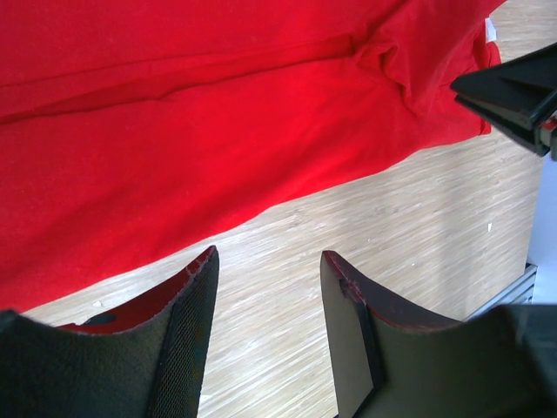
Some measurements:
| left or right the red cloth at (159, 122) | Left |
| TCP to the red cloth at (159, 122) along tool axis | 10.6cm |
